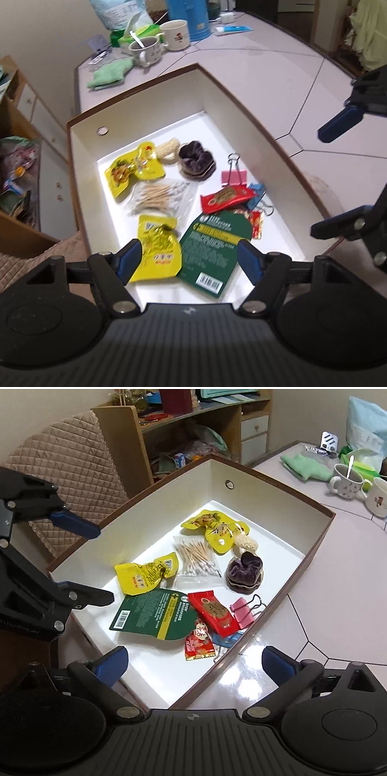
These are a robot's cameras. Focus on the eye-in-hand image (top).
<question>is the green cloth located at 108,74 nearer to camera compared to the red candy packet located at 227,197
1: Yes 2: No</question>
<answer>2: No</answer>
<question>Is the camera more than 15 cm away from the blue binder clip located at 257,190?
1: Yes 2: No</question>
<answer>1: Yes</answer>
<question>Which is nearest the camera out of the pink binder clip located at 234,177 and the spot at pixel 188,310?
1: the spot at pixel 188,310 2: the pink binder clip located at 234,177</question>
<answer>1: the spot at pixel 188,310</answer>
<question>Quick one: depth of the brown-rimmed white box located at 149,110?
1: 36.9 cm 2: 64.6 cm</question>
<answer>1: 36.9 cm</answer>
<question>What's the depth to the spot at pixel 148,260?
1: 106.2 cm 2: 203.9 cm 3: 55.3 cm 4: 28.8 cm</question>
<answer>4: 28.8 cm</answer>
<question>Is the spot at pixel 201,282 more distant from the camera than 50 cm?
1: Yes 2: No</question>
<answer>2: No</answer>
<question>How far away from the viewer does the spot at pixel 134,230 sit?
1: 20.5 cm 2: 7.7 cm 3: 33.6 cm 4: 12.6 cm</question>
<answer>3: 33.6 cm</answer>
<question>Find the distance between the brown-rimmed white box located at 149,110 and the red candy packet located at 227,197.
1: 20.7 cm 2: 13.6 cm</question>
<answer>1: 20.7 cm</answer>
